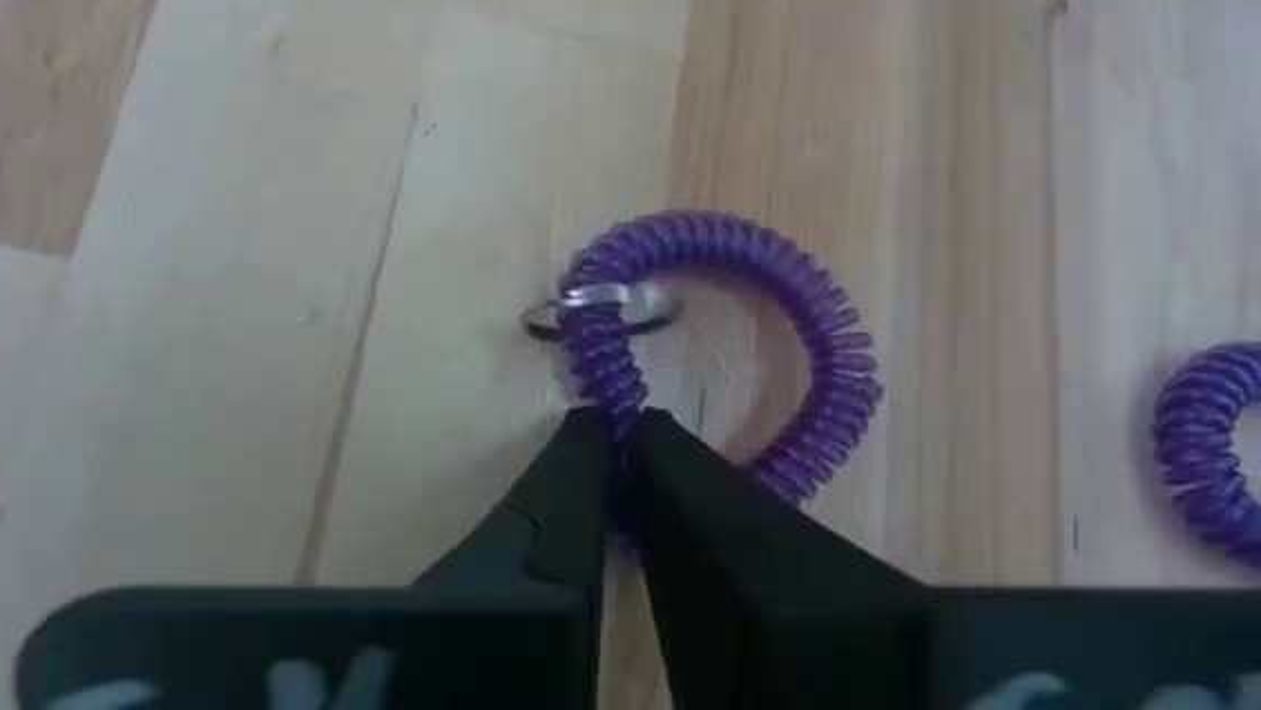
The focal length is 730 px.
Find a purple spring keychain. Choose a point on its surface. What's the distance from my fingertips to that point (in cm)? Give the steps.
Where the fingertips would meet: at (620, 436), depth ≈ 10.9 cm
Purple spring keychain: at (1204, 398), depth ≈ 11.6 cm
Forward = object depth - fingertip depth = 11.6 - 10.9 = 0.7 cm
Right of the fingertips ≈ 9.5 cm
Down from the fingertips ≈ -0.5 cm
Distance = sqrt(forward^2 + right^2 + down^2) = sqrt(0.7^2 + 9.5^2 + (-0.5)^2) = 9.5 cm
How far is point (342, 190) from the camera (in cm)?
9.8
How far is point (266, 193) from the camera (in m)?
0.10
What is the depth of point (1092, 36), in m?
0.13
